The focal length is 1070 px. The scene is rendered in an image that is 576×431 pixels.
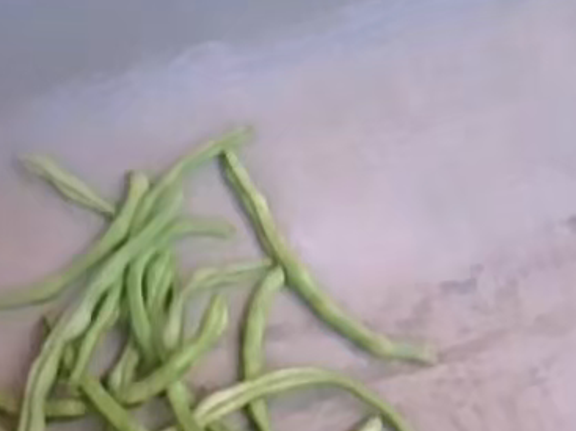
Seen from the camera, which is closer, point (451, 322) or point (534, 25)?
point (451, 322)

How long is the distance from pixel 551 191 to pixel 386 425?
0.203 meters

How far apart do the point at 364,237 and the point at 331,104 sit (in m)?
0.107

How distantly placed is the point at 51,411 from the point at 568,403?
0.917 ft

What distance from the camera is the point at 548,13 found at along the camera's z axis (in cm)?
75.1

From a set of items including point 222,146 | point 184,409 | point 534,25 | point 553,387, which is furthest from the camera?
point 534,25

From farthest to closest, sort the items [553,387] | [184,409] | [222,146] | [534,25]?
1. [534,25]
2. [222,146]
3. [553,387]
4. [184,409]

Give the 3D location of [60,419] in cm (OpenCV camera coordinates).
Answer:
(-11.5, 10.4, 53.9)

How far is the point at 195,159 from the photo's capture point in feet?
2.120

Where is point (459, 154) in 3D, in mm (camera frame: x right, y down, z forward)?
(110, -39, 686)

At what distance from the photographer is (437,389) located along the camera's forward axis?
582mm

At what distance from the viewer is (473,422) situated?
22.63 inches

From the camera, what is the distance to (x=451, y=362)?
594 mm

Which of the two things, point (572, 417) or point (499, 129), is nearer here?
point (572, 417)

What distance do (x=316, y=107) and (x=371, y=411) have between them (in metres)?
0.222

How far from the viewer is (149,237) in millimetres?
599

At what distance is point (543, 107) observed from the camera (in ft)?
2.324

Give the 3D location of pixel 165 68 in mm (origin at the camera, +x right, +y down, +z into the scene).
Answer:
(-75, -91, 653)

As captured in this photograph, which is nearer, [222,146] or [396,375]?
[396,375]

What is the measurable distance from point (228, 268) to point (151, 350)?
6.5 cm

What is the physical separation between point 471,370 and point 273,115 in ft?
0.707

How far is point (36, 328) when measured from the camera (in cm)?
57.9

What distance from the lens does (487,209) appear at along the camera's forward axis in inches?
26.12
